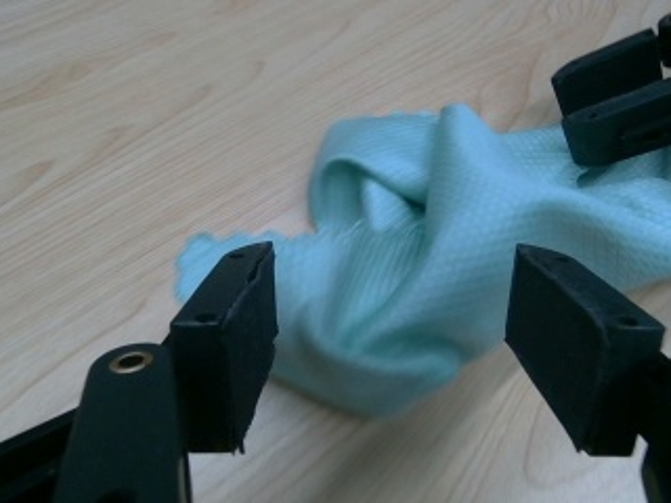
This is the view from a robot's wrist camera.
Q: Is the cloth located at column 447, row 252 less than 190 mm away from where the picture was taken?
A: yes
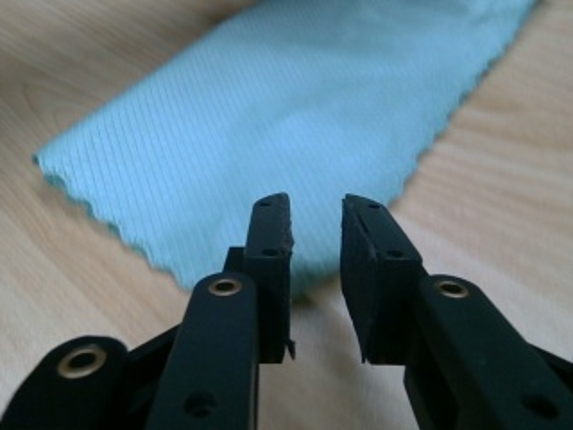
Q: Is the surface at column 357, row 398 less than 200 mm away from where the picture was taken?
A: yes
